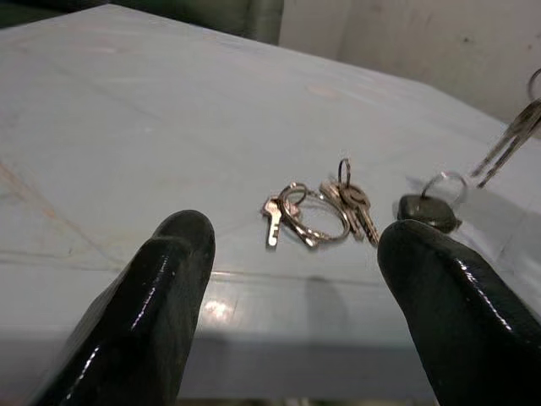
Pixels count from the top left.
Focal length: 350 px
The z-distance from the camera to the spot at <322, 96> is 46.3 cm.
Taking depth into account, the spot at <6, 304> and the spot at <377, 77> are 76.9 cm apart.
The actual distance between the spot at <270, 244> and the spot at <362, 180> is close to 11.7 cm.
Seen from the camera, of the spot at <478, 13> and the spot at <165, 150> the further one is the spot at <478, 13>.
The depth of the spot at <6, 304> is 11.5 cm.
In terms of distance to the camera, between the spot at <362, 180> and the spot at <377, 77> the larger belongs to the spot at <377, 77>.
Along the camera's viewing axis, the spot at <270, 244> is 17.3 cm out.
